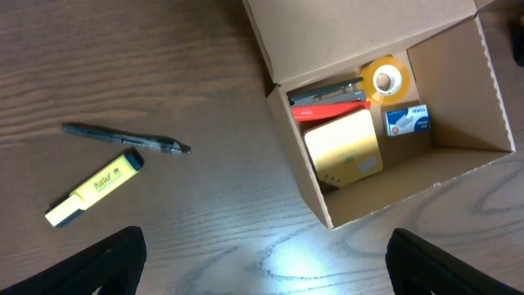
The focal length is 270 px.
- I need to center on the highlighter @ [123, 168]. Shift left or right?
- left
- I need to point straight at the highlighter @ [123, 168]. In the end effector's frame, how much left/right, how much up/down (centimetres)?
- left: 15.6 centimetres / down: 7.8 centimetres
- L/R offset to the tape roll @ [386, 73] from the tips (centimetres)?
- right: 14.6 centimetres
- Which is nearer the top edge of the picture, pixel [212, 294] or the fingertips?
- the fingertips
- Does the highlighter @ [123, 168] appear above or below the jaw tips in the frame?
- above
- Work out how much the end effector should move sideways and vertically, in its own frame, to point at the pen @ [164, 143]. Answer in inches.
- left: 4.4 inches / down: 2.3 inches
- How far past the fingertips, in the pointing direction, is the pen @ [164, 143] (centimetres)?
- approximately 20.4 centimetres
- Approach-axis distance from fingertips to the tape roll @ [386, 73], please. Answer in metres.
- approximately 0.250 metres
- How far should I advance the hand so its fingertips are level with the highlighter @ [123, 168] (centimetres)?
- approximately 18.3 centimetres
